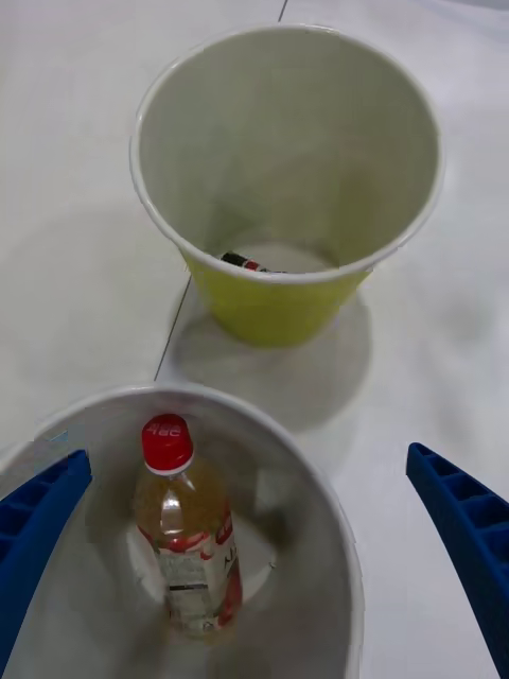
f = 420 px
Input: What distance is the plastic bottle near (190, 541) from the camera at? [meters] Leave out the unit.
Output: 0.282
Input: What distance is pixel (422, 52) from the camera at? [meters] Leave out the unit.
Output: 0.589
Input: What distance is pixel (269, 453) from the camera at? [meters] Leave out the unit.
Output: 0.260
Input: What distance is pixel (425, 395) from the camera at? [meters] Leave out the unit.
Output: 0.453
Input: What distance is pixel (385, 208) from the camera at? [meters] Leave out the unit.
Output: 0.355
